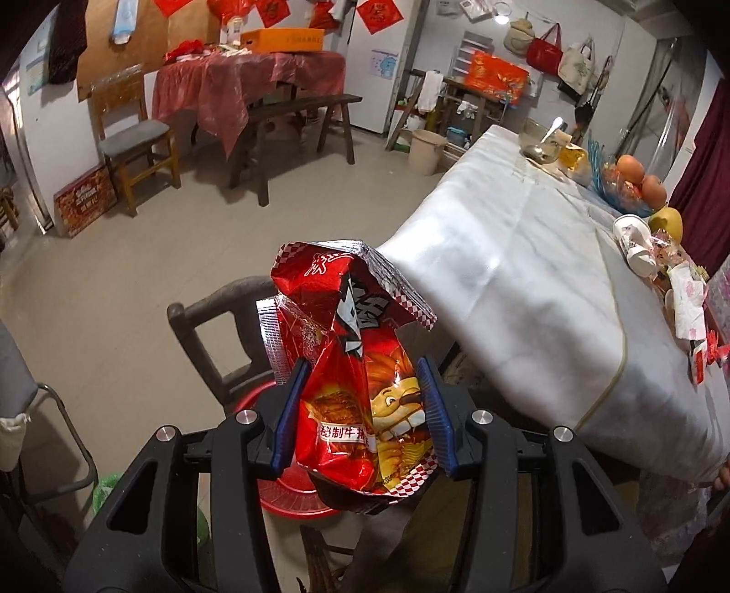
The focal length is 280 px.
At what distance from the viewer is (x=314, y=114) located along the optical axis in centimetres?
180.8

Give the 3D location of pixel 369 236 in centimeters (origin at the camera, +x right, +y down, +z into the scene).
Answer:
(1.8, -26.7, 131.5)

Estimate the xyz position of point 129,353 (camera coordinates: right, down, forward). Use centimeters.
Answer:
(-82.4, 21.2, 70.4)

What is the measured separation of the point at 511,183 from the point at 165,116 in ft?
5.854

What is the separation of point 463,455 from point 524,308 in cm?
14.3

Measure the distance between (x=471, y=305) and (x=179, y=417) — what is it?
0.854 m

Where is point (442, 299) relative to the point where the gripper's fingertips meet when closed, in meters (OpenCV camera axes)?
(0.050, -0.031, 0.044)

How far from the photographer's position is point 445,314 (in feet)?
0.572

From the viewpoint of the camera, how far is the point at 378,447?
0.299 feet

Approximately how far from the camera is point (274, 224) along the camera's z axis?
4.109 ft

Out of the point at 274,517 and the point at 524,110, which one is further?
the point at 524,110

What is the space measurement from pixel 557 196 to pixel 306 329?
433mm

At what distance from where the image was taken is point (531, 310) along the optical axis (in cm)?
17.3

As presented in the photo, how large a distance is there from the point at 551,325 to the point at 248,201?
147.8cm

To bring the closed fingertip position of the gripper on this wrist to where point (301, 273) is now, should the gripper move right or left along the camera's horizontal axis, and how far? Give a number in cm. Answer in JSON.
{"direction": "left", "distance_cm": 2.6}

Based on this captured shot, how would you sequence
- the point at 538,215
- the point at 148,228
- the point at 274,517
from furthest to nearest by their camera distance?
the point at 148,228
the point at 274,517
the point at 538,215

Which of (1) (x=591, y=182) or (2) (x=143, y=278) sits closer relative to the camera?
(1) (x=591, y=182)

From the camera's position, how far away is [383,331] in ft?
0.402

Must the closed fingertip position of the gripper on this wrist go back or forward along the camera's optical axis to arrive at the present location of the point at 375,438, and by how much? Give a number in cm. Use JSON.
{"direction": "back", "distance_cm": 3.8}

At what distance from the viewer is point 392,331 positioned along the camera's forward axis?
12.4cm

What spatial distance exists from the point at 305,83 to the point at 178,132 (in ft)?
3.008

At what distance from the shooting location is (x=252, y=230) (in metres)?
1.203

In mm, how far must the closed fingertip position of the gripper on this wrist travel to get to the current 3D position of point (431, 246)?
99

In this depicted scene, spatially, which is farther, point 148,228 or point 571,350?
point 148,228

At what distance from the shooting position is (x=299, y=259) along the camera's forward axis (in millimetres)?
118

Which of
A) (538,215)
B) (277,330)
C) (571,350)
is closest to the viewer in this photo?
(277,330)

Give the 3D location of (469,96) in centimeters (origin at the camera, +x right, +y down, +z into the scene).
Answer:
(80.1, -151.4, 167.4)
